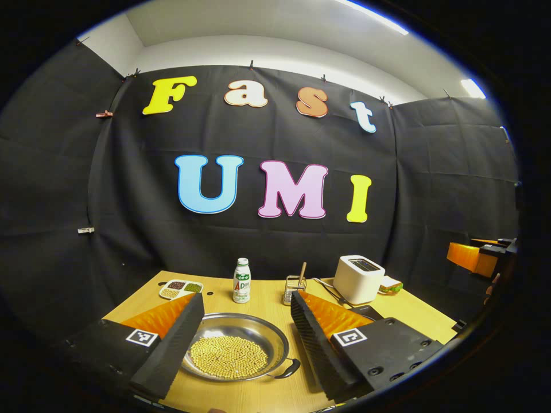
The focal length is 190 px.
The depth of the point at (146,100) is 71.5 centimetres.
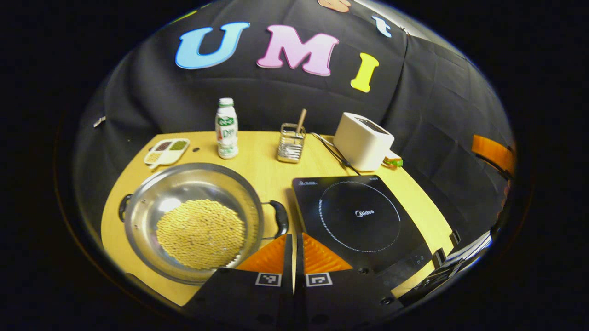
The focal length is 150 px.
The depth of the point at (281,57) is 47.7 centimetres.
